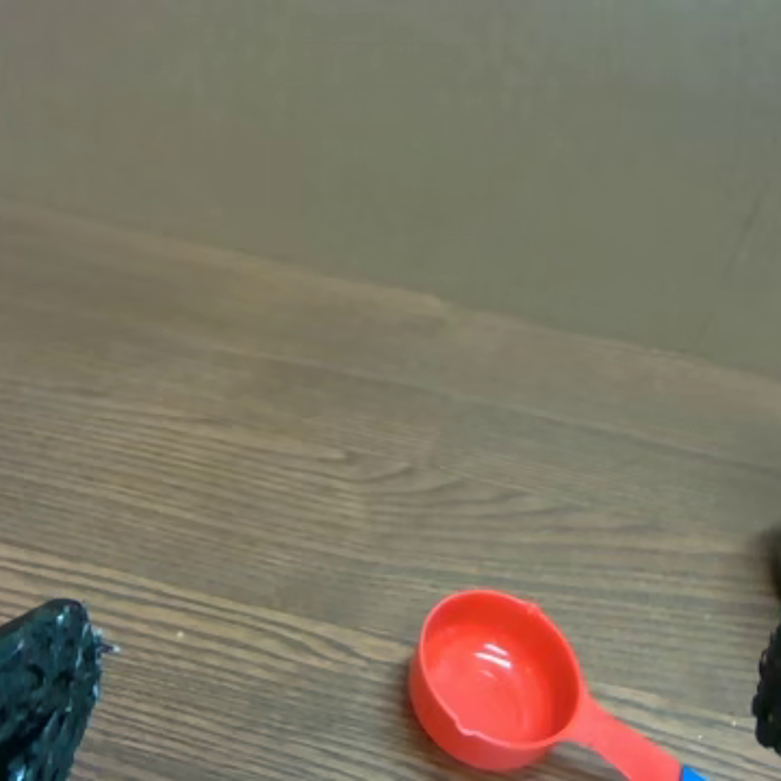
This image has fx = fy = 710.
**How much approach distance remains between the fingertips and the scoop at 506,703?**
Around 117 mm to go.

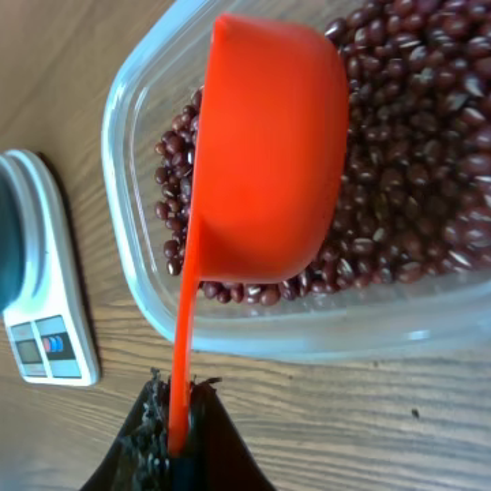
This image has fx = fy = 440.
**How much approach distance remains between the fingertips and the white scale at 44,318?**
Around 255 mm to go.

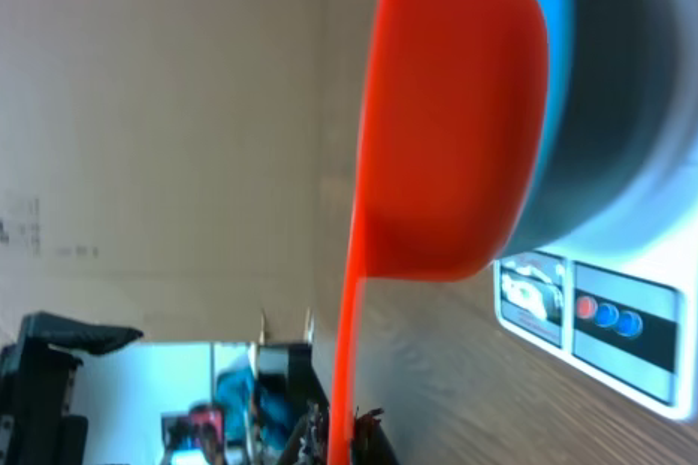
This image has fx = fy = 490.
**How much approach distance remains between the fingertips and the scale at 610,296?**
Around 140 mm to go.

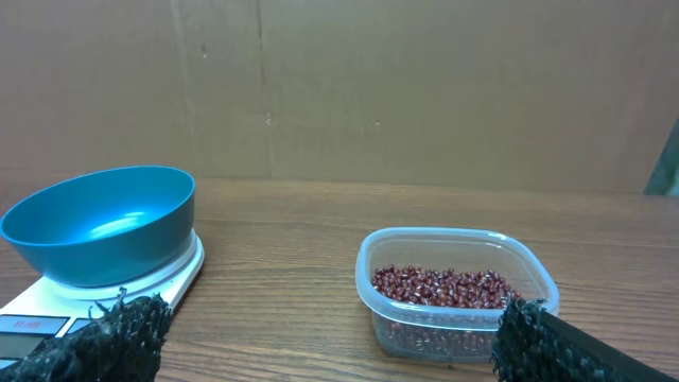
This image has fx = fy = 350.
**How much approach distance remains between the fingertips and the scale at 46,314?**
Around 162 mm to go.

